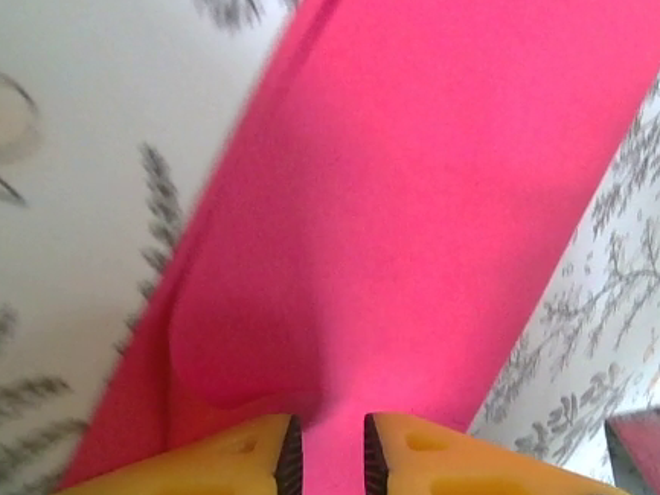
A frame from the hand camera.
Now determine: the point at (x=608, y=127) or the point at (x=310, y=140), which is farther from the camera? the point at (x=608, y=127)
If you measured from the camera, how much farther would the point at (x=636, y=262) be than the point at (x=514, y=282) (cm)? ~7.0 cm
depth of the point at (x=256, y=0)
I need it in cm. ~6.6 cm
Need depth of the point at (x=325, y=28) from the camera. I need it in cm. ~7.5 cm
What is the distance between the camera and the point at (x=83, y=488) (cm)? ~6.9 cm
